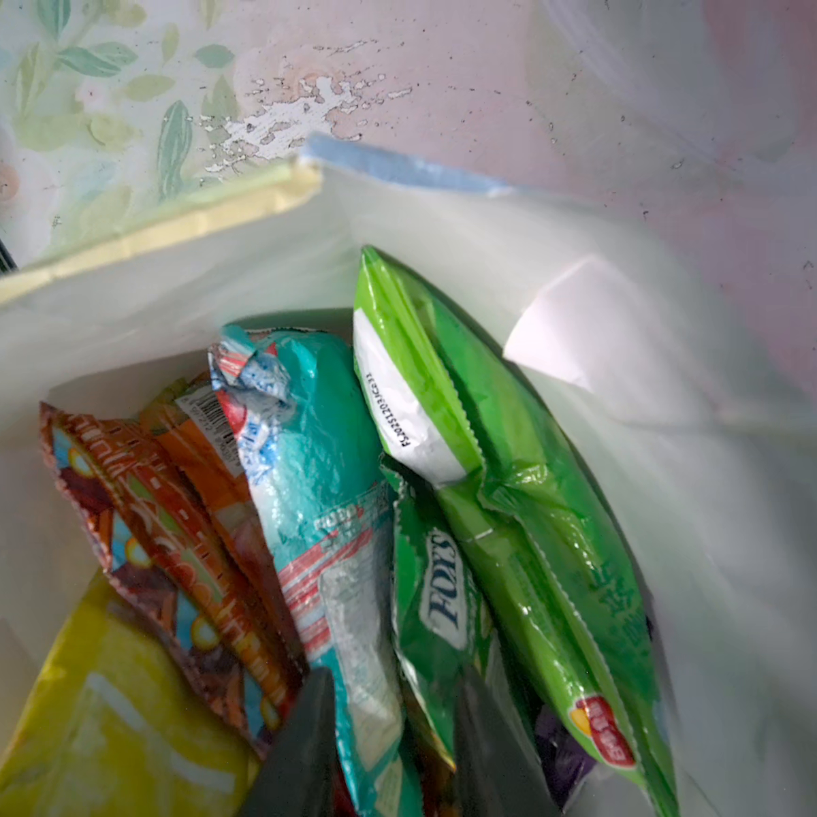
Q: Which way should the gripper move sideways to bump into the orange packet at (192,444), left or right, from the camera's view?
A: left
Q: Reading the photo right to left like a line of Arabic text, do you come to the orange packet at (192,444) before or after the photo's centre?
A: after
